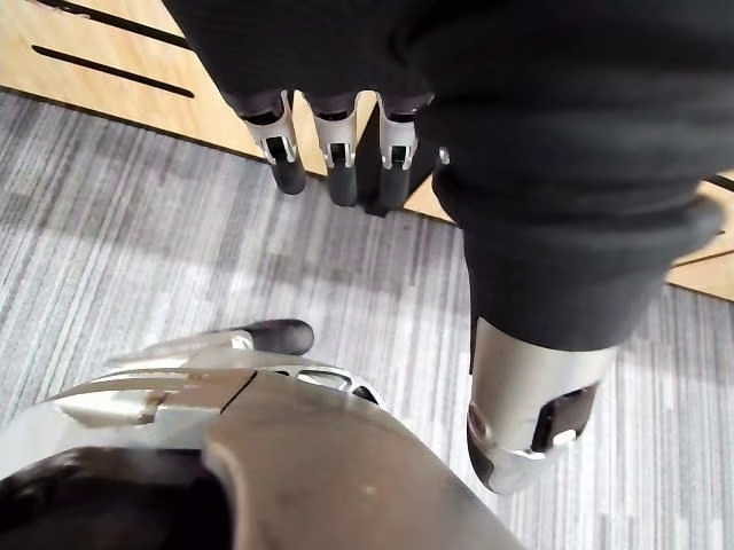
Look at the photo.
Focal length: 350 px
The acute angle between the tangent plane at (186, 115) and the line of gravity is 5 degrees.
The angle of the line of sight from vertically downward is 20 degrees.
